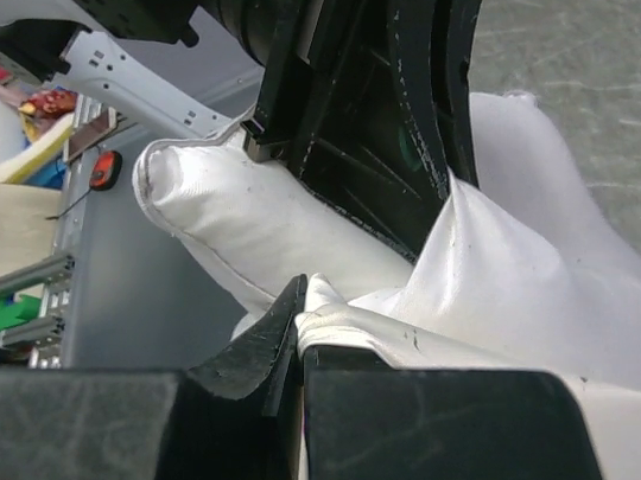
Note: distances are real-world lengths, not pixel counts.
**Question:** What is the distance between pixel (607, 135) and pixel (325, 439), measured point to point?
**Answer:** 58.1 cm

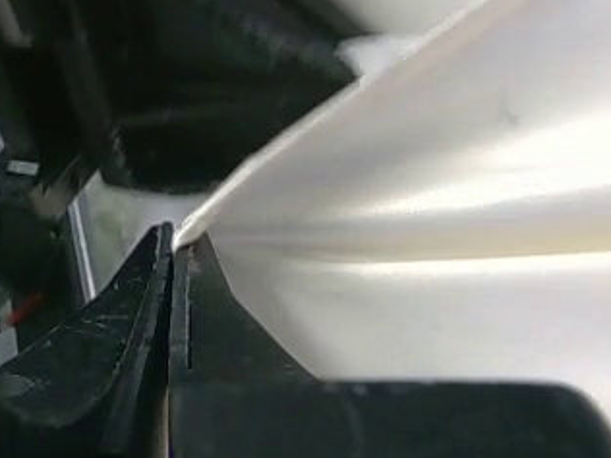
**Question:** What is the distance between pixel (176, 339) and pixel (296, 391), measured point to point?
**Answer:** 5.8 cm

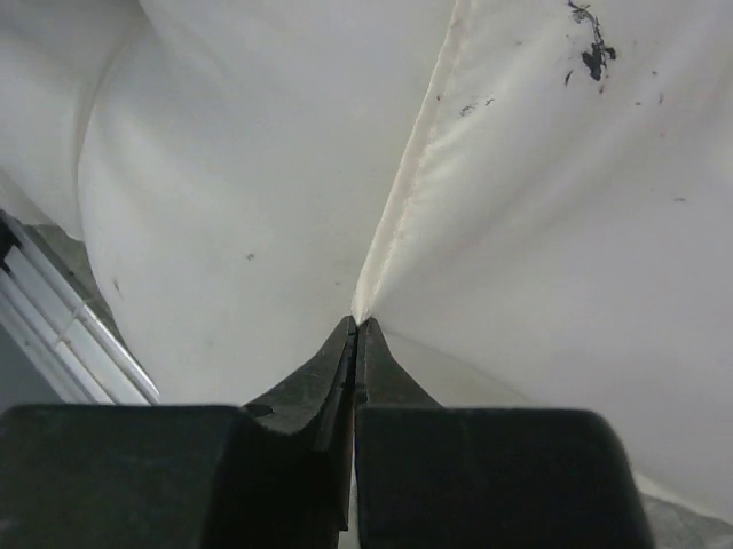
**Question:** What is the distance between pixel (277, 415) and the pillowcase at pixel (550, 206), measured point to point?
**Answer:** 13.3 cm

